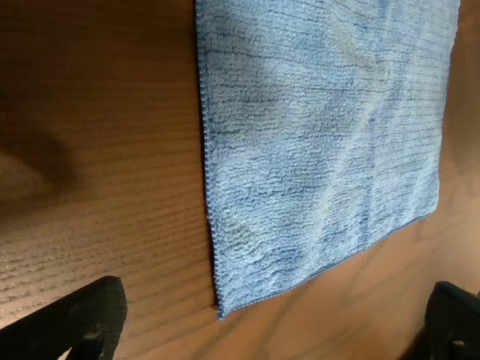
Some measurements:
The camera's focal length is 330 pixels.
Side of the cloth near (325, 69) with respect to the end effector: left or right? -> right
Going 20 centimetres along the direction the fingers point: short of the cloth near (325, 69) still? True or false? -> false
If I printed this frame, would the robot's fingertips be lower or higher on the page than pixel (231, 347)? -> higher
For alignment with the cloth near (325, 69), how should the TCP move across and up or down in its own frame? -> 3.3 centimetres to the right, 4.5 centimetres up
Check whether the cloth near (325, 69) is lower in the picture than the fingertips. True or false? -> false
